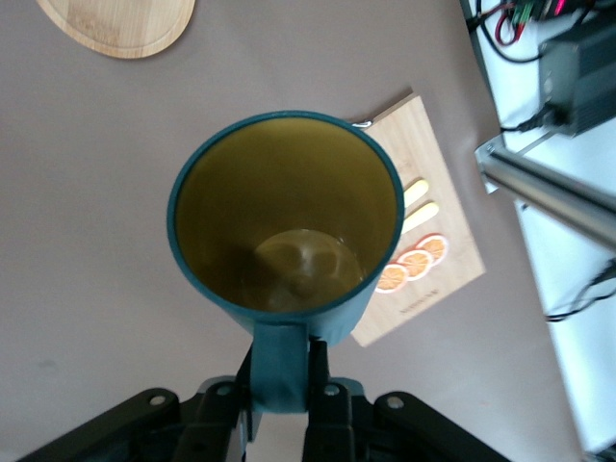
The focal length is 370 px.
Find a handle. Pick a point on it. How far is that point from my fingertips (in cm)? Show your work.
Where the fingertips would meet: pixel (287, 376), depth ~ 16.4 cm
Handle: pixel (279, 361), depth ~ 11.8 cm
Ahead = object depth - fingertip depth = 11.8 - 16.4 = -4.6 cm
Right of the fingertips ~ 0.0 cm
Down from the fingertips ~ -2.2 cm
Distance = sqrt(ahead**2 + right**2 + down**2) = sqrt((-4.6)**2 + 0.0**2 + (-2.2)**2) = 5.1 cm
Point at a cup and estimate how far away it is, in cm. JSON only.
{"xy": [285, 212], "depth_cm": 18.9}
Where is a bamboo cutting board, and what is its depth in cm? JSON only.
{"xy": [402, 130], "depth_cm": 44.8}
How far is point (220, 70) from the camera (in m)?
0.38
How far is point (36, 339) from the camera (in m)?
0.48
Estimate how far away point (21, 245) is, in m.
0.42
